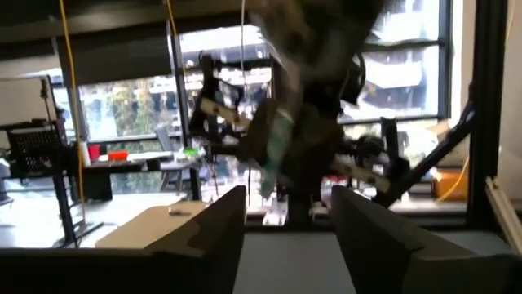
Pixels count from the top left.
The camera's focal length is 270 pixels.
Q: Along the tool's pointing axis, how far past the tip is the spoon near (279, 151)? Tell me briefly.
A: 3 inches or so.
